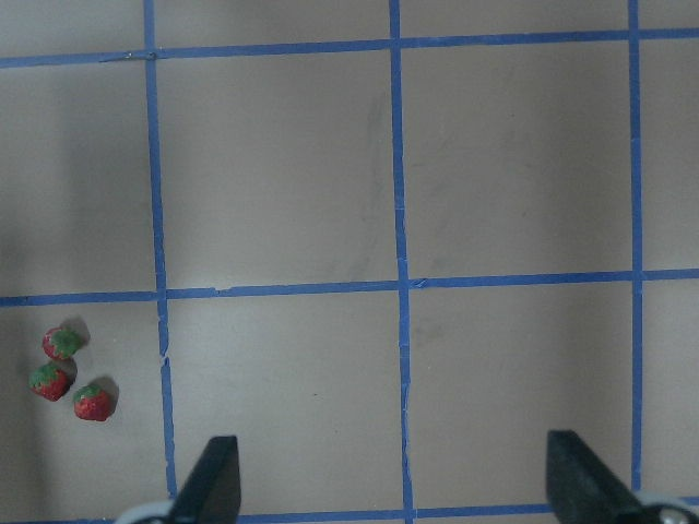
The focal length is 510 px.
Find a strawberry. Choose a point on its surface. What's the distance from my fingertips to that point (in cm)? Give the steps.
Where the fingertips would meet: at (389, 446), depth ≈ 16.0 cm
Strawberry: at (49, 381), depth ≈ 48.6 cm
Ahead = object depth − fingertip depth = 48.6 − 16.0 = 32.6 cm
Right of the fingertips ≈ -30.2 cm
Down from the fingertips ≈ 5.5 cm
Straight-line distance = √(ahead² + right² + down²) = √(32.6² + (-30.2)² + 5.5²) = 44.8 cm
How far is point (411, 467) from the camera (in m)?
0.519
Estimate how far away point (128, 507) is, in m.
0.521
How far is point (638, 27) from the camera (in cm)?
48.9
